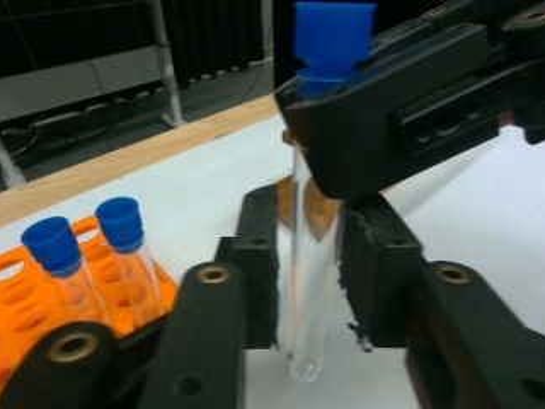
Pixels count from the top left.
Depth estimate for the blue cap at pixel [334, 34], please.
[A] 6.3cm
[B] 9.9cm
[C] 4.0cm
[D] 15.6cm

A

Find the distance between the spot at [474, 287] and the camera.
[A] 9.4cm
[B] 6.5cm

B

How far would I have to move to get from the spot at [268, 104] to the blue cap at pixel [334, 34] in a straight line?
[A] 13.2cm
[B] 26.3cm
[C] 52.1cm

C

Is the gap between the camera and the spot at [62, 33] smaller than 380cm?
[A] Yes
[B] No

A

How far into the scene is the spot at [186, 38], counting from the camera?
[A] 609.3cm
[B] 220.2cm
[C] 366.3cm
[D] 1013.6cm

B

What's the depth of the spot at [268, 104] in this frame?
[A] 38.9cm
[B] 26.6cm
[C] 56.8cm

C

